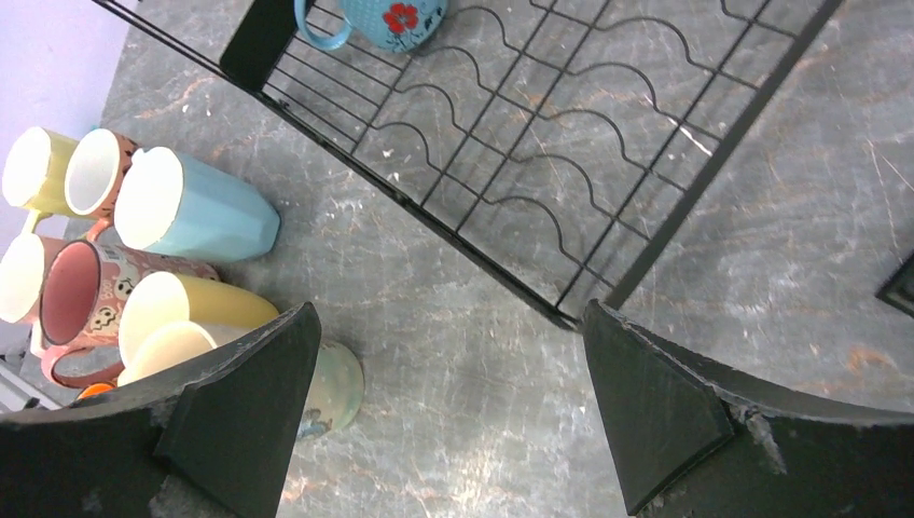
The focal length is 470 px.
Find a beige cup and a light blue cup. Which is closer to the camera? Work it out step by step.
Beige cup: at (182, 340), depth ≈ 28.6 cm
Light blue cup: at (192, 215), depth ≈ 35.4 cm
Comparison: 28.6 < 35.4
Closer to the camera: beige cup
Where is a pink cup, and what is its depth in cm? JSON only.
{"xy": [96, 272], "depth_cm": 36.4}
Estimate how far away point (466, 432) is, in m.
0.332
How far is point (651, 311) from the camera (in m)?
0.294
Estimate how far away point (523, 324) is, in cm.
32.8
